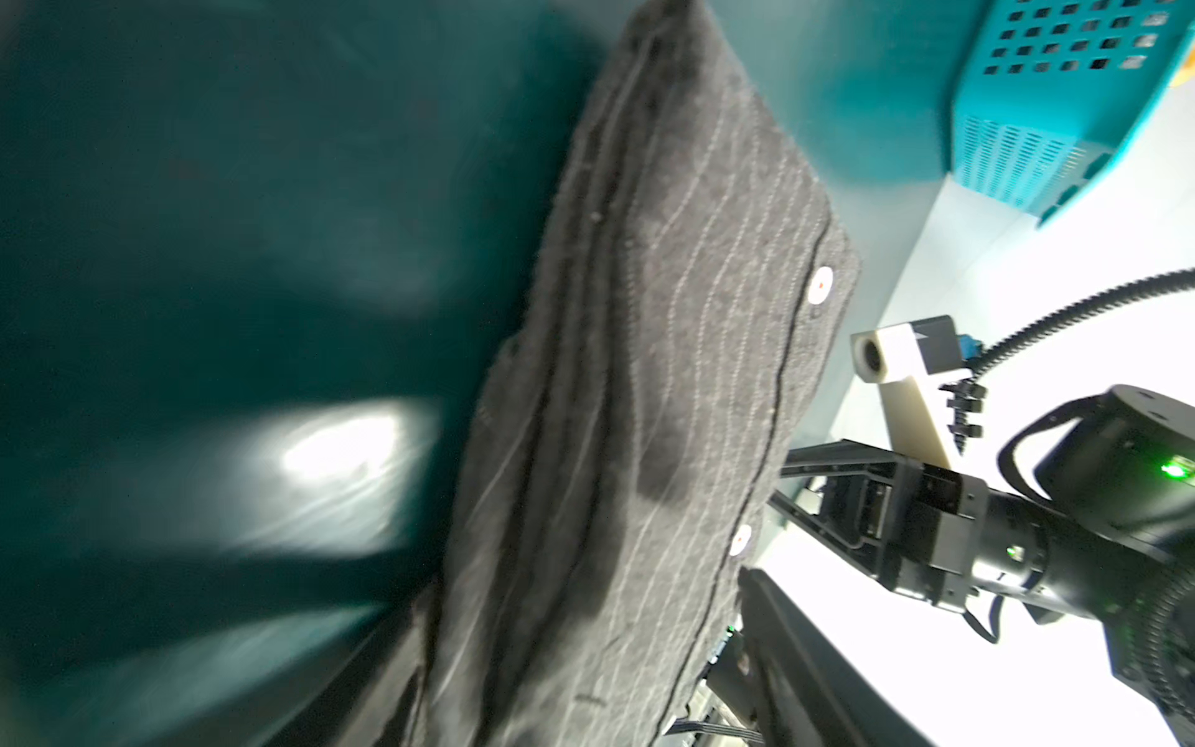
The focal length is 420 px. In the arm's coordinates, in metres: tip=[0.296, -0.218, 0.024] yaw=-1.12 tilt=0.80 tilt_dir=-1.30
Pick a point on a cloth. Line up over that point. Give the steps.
Cloth: at (645, 387)
Where the gripper would land: (526, 541)
Offset right in the picture ≈ 0.015 m
Offset up in the picture ≈ 0.048 m
Picture right, in the arm's axes = (cos(yaw), sin(yaw)) = (cos(-1.12), sin(-1.12)) = (0.436, -0.900)
Picture up, in the arm's axes = (-sin(yaw), cos(yaw)) = (0.900, 0.436)
Move = offset right × picture right + offset up × picture up = 0.015 × (0.436, -0.900) + 0.048 × (0.900, 0.436) = (0.050, 0.007) m
Target = tip + move = (0.296, -0.218) + (0.050, 0.007) = (0.346, -0.211) m
Length of the move = √(0.050² + 0.007²) = 0.050 m
Lined up before the move (within 0.02 m)? 0.050 ≥ 0.02, so no
